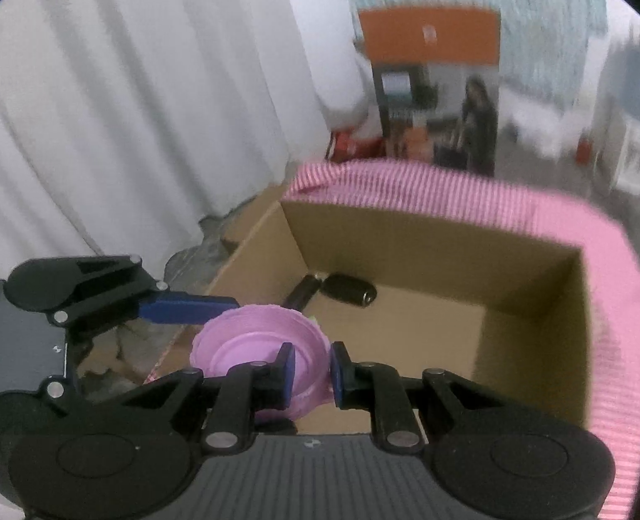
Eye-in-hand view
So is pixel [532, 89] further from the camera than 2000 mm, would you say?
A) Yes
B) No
B)
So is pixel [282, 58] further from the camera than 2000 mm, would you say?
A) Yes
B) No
B)
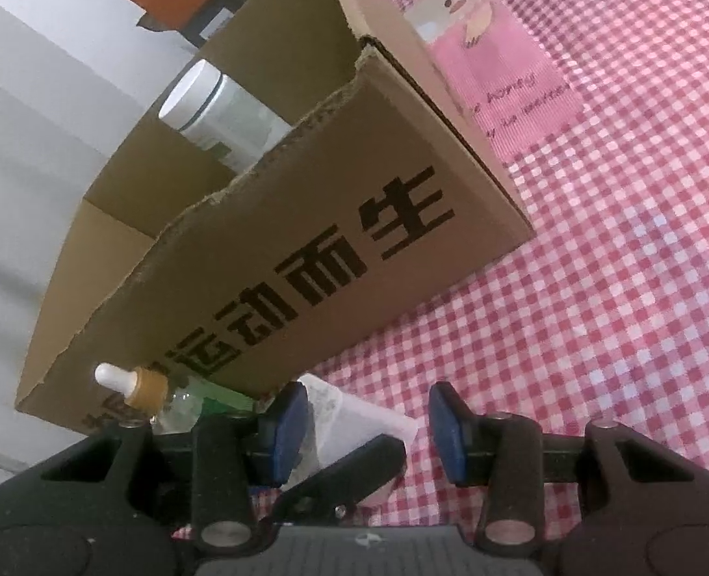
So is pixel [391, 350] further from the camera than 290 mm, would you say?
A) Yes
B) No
B)
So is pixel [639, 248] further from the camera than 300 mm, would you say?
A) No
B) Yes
A)
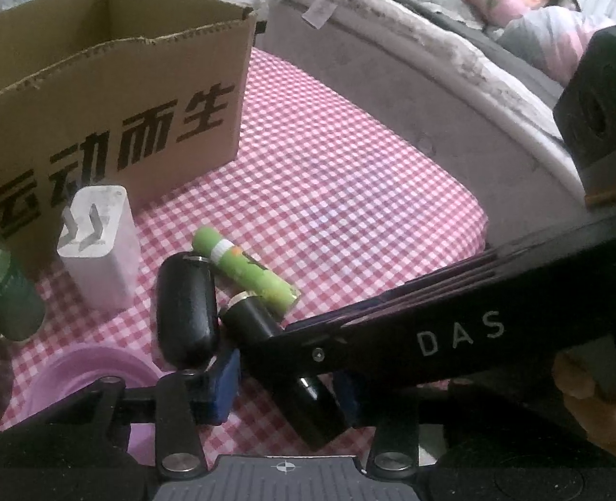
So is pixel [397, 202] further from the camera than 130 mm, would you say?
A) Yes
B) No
A)
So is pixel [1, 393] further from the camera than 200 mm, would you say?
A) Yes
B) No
B)
